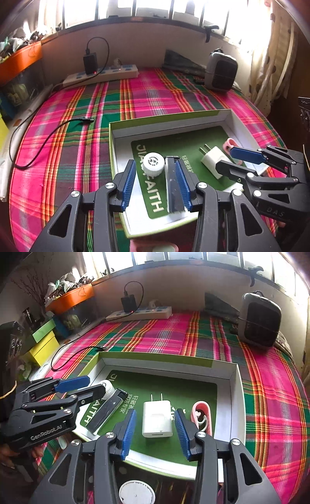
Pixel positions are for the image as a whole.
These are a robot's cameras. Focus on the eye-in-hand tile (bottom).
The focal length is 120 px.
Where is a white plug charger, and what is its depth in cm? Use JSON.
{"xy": [157, 419], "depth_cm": 12.5}
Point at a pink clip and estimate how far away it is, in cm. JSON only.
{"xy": [201, 416], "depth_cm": 12.6}
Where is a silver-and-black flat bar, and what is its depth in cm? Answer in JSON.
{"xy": [107, 413], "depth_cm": 15.2}
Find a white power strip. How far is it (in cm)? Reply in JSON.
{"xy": [139, 313], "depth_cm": 36.1}
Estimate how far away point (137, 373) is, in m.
0.201
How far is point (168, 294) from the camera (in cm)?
36.3
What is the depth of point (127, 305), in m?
0.369
